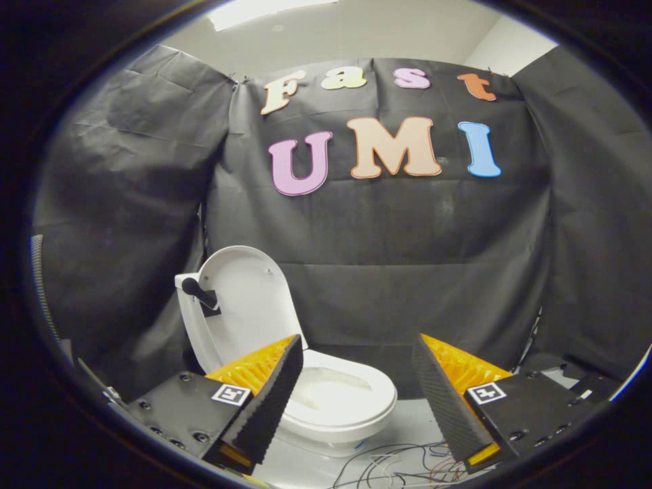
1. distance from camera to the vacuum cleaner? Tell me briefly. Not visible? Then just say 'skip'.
skip
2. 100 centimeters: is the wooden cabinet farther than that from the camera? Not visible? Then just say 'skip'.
skip
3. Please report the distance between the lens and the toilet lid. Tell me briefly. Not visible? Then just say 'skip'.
62 centimeters, roughly.
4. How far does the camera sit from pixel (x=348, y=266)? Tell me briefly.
About 85 centimeters.
